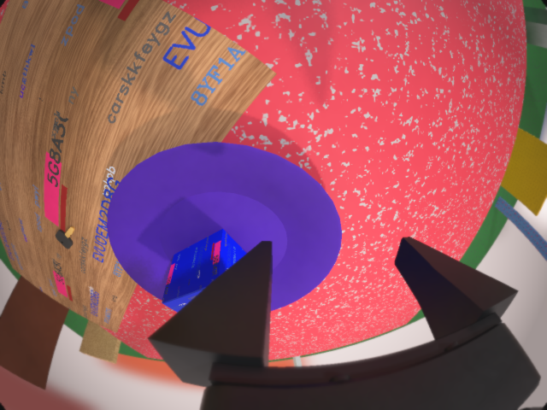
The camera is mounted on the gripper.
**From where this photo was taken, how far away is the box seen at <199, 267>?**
154 mm.

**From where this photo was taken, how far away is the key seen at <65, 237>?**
163 mm.

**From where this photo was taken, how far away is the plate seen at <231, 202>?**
165 mm.

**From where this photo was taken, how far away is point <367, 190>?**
180 mm.

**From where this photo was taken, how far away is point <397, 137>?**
152 mm.

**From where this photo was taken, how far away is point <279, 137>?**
144 mm.

